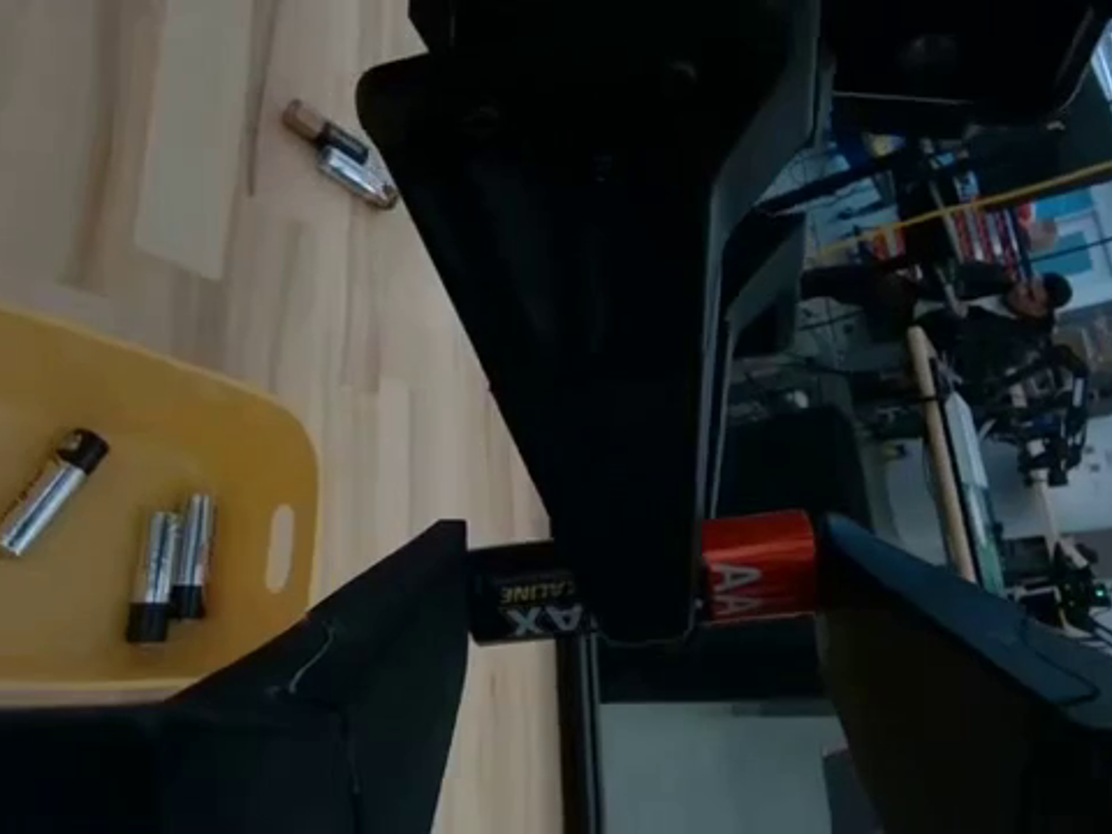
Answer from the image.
Determine the 3D coordinates of the black AA battery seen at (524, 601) in the camera frame, defined as x right, y down, z forward, and express them in inches.
=> (-0.2, 0.9, 3.8)
